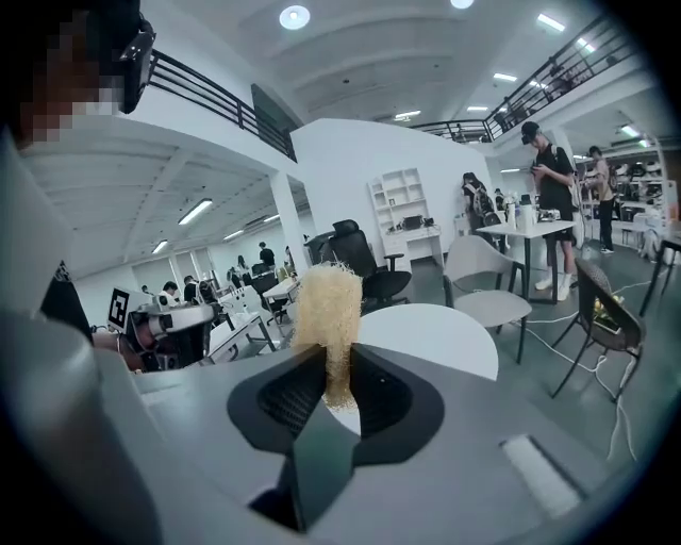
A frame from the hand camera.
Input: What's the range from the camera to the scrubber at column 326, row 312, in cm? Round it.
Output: Roughly 9 cm.
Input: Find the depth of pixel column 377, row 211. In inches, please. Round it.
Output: Roughly 105 in.
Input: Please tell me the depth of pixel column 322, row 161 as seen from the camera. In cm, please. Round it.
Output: Its depth is about 266 cm.
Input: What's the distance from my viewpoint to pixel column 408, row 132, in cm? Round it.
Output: I'd estimate 221 cm.
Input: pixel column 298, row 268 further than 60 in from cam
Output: Yes
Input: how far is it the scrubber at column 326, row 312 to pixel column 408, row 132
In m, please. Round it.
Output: 3.42 m
